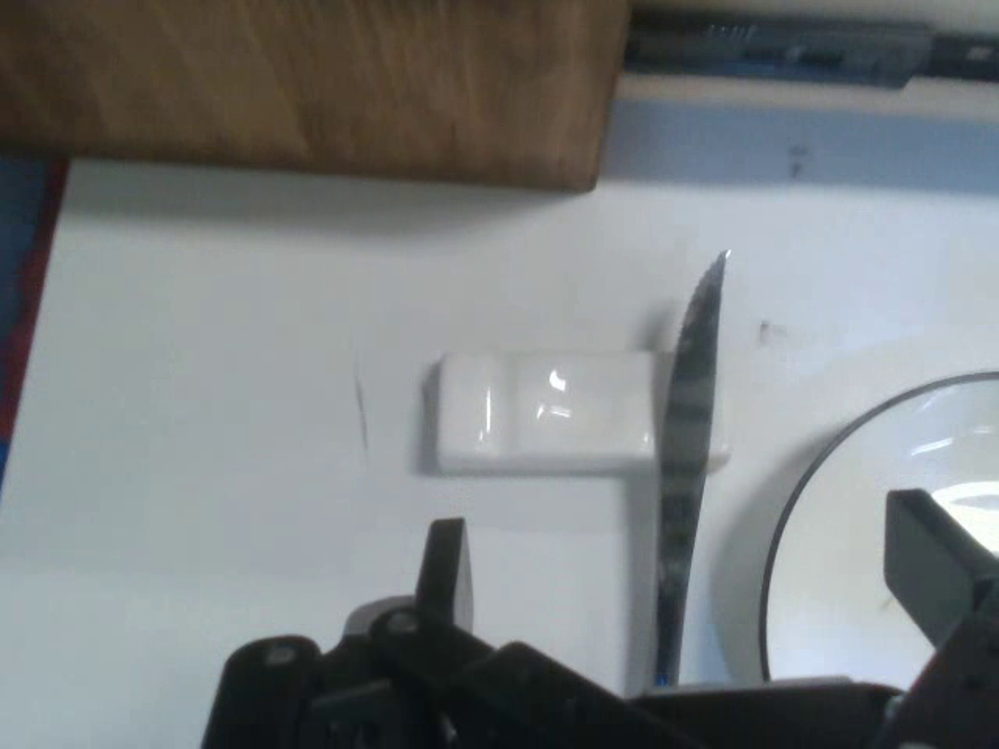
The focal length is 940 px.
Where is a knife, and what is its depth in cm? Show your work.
Position in the image: (682, 470)
Edge pixels: (660, 466), (708, 470)
Size in the image = √((708 - 660)² + (470 - 466)²) = 48 px
True size ≈ 1.7 cm
Depth = focal length × true size / size in the image = 940 × 1.7 / 48 = 33.3 cm
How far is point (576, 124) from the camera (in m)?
0.337
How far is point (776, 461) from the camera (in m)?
0.349
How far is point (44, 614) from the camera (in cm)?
33.4
